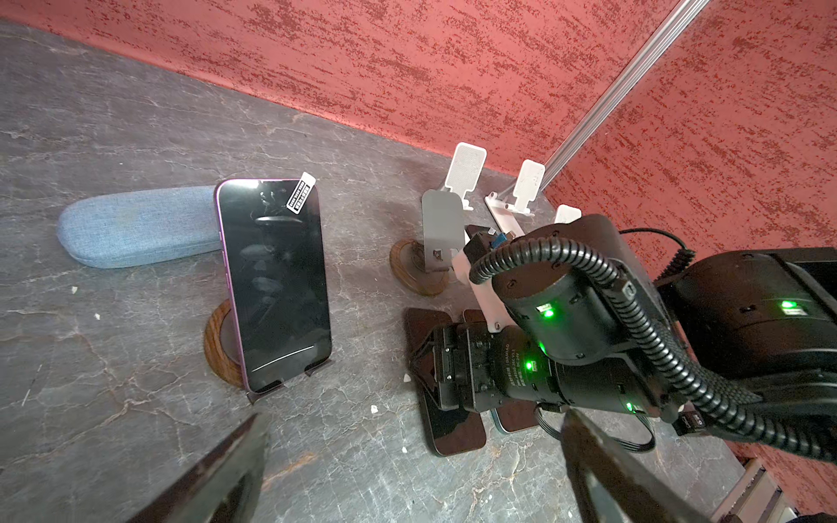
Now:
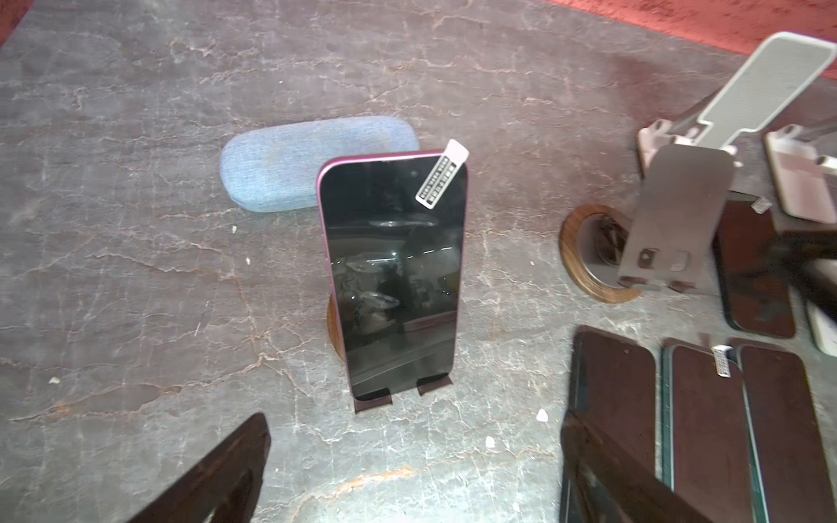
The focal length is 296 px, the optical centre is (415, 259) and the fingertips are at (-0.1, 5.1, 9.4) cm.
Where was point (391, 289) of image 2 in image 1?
[276, 275]
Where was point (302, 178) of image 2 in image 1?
[164, 231]
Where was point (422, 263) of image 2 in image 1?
[296, 254]
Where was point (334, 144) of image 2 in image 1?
[195, 204]
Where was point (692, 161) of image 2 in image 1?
[442, 199]
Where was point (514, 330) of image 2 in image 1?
[373, 325]
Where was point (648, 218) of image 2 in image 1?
[431, 233]
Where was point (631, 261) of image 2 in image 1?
[429, 258]
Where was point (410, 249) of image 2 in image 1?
[286, 243]
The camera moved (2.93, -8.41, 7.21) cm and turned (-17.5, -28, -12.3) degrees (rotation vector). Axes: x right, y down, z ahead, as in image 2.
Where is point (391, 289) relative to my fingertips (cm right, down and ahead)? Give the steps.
Same point in image 1: (276, 275)
Lens distortion: small
Without the rotation = (276, 275) rotated by (17.5, 28, 12.3) degrees = (437, 171)
Disparity in y = 171 − 289 = -118 px
Pixels from centre = 171 − 259 = -88 px
Depth = (focal length × move down − pixels from centre × move ahead) / disparity = (296 × (-8.41) − (-88) × 7.21) / (-118) = (-2489.36 − (-634.48)) / (-118) = -1854.88 / (-118) = 15.7 cm
Right of the camera = (x − centre x) × depth / focal length = (391 − 415) × 15.7 / 296 = -1.3 cm
Down from the camera = (y − centre y) × depth / focal length = (289 − 259) × 15.7 / 296 = 1.6 cm
Offset = (right, down, depth) − fingertips = (-1.3, 1.6, 15.7) − (-0.1, 5.1, 9.4) = (-1.2, -3.5, 6.3) cm
Between the fingers? no
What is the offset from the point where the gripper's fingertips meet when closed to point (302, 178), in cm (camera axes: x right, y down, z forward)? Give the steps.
Same point in image 1: (164, 231)
Lens distortion: small
Without the rotation = (164, 231) rotated by (17.5, 28, 12.3) degrees = (357, 118)
Disparity in y = 118 − 178 = -60 px
Pixels from centre = 118 − 259 = -141 px
Depth = (focal length × move down − pixels from centre × move ahead) / disparity = (296 × (-8.41) − (-141) × 7.21) / (-60) = (-2489.36 − (-1016.61)) / (-60) = -1472.75 / (-60) = 24.5 cm
Right of the camera ≈ -9.4 cm
Down from the camera ≈ -6.3 cm
Offset = (right, down, depth) − fingertips = (-9.4, -6.3, 24.5) − (-0.1, 5.1, 9.4) = (-9.3, -11.4, 15.1) cm
Between the fingers? no
